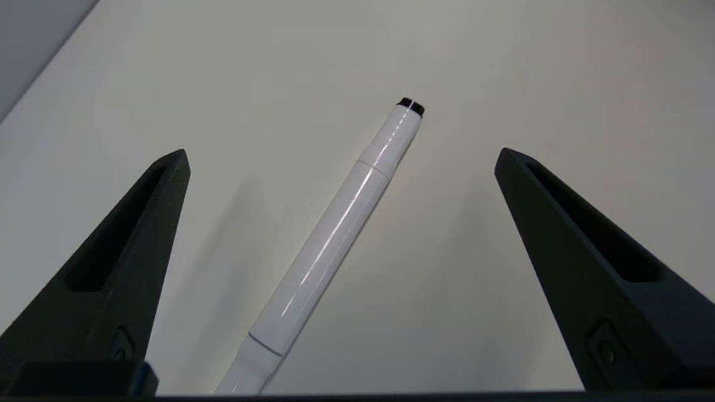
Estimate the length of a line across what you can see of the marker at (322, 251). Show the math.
Real size ≈ 1.8 cm
Edge pixels: (305, 241), (341, 263)
Size in the image = √((341 - 305)² + (263 - 241)²) = 42 px
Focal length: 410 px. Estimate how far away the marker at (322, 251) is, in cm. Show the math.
Distance = focal length · real size / size in the image = 410 · 1.8 / 42 = 17.6 cm
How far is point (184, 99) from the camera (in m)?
0.203
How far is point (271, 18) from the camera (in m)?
0.213
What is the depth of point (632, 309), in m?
0.068
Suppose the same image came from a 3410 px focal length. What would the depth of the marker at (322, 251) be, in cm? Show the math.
Distance = focal length · real size / size in the image = 3410 · 1.8 / 42 = 146.1 cm
